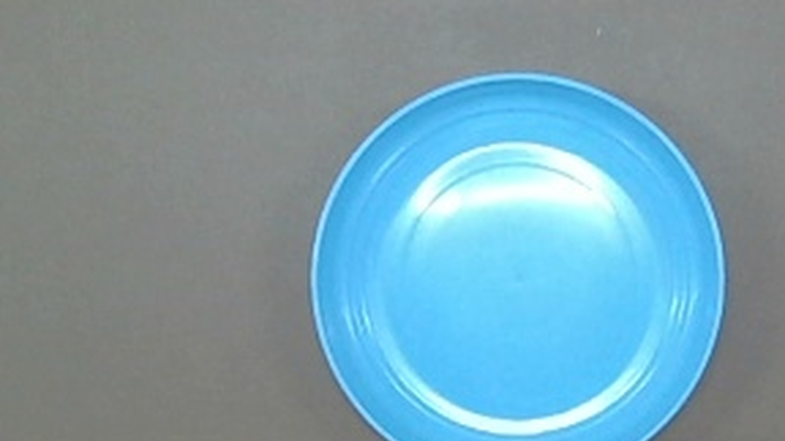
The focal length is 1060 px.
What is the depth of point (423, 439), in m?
0.523
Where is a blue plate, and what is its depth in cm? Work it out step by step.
Position in the image: (519, 240)
Edges: (333, 371), (699, 188)
Size in the image = sqrt((699 - 333)**2 + (371 - 188)**2) = 409 px
Actual size ~ 19.6 cm
Distance = focal length * actual size / size in the image = 1060 * 19.6 / 409 = 50.8 cm
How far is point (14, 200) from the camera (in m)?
0.523
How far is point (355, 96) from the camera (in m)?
0.519
